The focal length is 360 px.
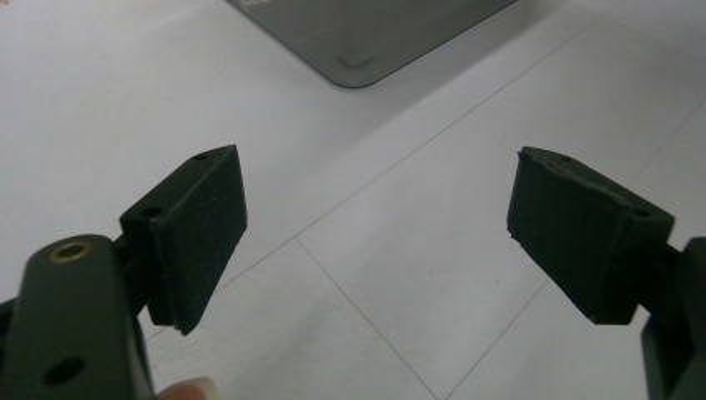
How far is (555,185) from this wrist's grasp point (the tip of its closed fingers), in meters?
0.049

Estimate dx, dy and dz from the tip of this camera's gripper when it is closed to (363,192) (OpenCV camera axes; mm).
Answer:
(1, 1, 81)

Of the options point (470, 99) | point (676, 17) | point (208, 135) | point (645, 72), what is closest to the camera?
point (208, 135)

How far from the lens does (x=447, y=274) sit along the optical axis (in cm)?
16.5

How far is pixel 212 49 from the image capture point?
0.249 metres

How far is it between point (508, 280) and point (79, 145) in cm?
23.5

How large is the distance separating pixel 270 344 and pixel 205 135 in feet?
0.403

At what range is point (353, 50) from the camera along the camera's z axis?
249 millimetres

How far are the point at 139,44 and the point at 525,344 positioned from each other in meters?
0.295

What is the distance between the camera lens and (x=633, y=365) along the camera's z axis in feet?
0.481

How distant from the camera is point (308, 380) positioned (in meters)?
0.139

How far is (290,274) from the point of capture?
16.3 centimetres

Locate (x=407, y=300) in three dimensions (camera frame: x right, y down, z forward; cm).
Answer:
(2.4, 4.4, 15.8)

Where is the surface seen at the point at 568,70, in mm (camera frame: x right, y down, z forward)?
(151, -90, 251)

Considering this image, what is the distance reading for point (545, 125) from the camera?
221 millimetres

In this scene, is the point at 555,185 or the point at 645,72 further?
the point at 645,72

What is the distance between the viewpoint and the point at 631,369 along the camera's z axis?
0.146m

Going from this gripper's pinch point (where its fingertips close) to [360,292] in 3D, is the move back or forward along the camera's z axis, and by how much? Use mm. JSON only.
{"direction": "forward", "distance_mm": 52}

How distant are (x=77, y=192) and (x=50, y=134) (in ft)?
0.163

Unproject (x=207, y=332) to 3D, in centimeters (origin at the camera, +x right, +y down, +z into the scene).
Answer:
(-6.0, 5.4, 14.8)

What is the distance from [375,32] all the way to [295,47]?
0.197 ft

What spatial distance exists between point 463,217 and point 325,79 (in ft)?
0.415

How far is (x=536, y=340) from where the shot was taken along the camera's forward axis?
0.494 ft

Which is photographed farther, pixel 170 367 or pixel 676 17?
pixel 676 17

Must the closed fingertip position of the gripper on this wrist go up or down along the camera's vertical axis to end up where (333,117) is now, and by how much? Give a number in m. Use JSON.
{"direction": "up", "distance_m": 0.045}

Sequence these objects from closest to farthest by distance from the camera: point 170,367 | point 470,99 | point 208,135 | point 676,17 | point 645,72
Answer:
point 170,367
point 208,135
point 470,99
point 645,72
point 676,17

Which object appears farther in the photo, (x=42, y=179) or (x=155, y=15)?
(x=155, y=15)
